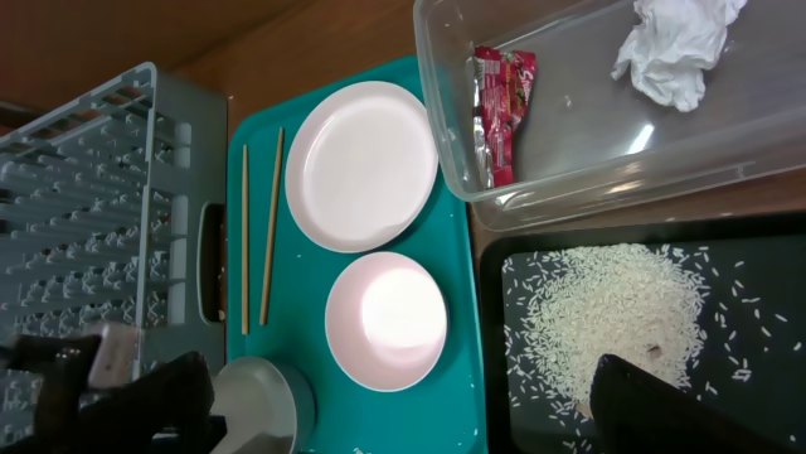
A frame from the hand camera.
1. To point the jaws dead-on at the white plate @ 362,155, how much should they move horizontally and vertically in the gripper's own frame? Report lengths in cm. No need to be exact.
4 cm to the left; 5 cm down
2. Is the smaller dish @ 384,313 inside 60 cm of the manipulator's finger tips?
Yes
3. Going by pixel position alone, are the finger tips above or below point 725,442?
Above
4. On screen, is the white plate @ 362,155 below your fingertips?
No
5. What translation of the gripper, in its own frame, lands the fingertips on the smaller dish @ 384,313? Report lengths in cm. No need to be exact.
2 cm to the left; 17 cm down; 25 cm forward
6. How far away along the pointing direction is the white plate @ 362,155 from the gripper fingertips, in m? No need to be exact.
0.37 m
